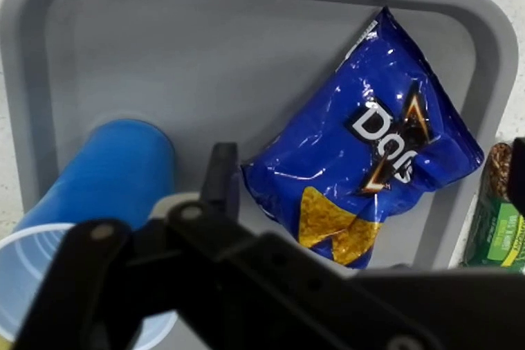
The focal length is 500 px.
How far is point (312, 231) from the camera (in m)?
0.304
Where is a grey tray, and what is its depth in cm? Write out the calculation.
Location: (189, 44)
Edge pixels: (5, 82), (512, 29)
Apparent span = sqrt((512 - 5)^2 + (82 - 29)^2) = 510 px
True span: about 29.7 cm
Distance = focal length * true span / apparent span = 500 * 29.7 / 510 = 29.1 cm
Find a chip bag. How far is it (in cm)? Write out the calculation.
Location: (374, 144)
Edge pixels: (279, 221), (438, 81)
Apparent span = sqrt((438 - 279)^2 + (221 - 81)^2) = 212 px
True span: about 12.7 cm
Distance = focal length * true span / apparent span = 500 * 12.7 / 212 = 30.0 cm
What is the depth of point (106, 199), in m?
0.237
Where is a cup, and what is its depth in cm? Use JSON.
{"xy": [116, 179], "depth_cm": 25.7}
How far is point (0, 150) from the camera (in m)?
0.336
